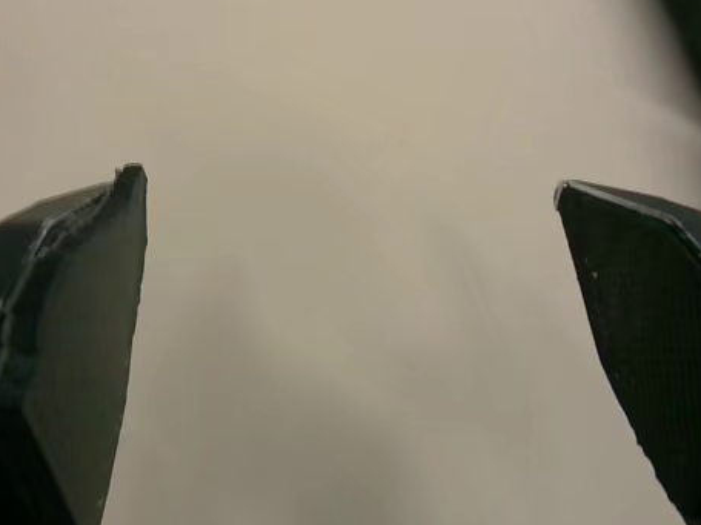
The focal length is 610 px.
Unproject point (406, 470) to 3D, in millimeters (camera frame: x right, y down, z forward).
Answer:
(11, 41, 121)

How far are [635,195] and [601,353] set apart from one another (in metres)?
0.02

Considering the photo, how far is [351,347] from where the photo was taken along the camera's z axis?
0.14 metres

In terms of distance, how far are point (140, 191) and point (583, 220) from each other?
0.07m

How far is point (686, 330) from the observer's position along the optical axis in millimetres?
71

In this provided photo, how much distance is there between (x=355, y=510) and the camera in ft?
0.38

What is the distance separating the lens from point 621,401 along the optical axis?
8.7 cm

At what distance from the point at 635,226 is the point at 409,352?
0.213 ft

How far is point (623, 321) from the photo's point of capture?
0.09m

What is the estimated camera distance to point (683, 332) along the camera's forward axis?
0.234ft

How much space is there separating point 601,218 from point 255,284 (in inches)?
3.02

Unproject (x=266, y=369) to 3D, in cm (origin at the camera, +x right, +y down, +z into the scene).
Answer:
(-1.8, 2.2, 12.7)

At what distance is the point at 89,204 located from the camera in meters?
0.08

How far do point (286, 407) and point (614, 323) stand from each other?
0.07 m

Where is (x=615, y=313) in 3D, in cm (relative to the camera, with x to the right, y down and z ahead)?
(3.7, 0.7, 8.7)

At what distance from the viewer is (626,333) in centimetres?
8.4

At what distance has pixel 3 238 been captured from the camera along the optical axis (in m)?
0.06
